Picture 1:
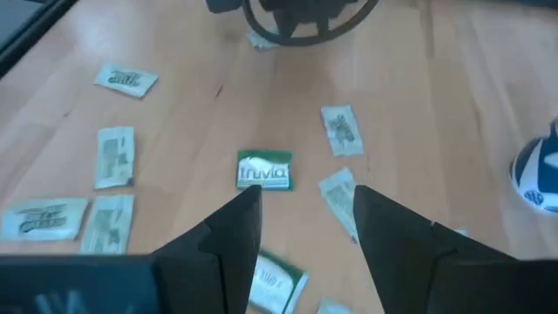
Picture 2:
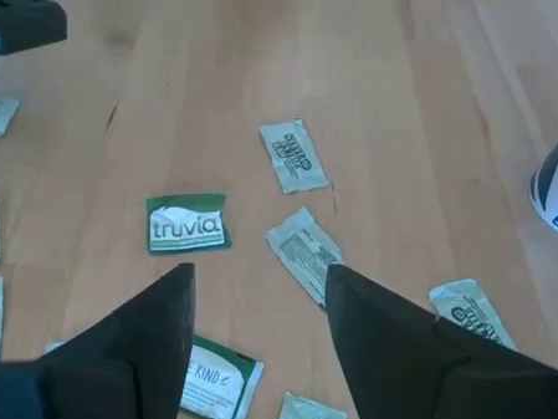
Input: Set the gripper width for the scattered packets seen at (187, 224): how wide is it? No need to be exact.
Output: Close to 2in.
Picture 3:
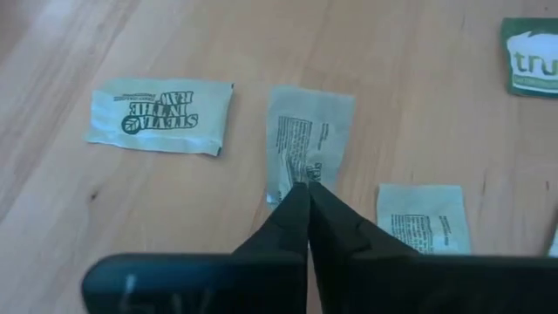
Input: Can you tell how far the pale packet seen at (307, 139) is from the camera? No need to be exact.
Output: It's 5in away.
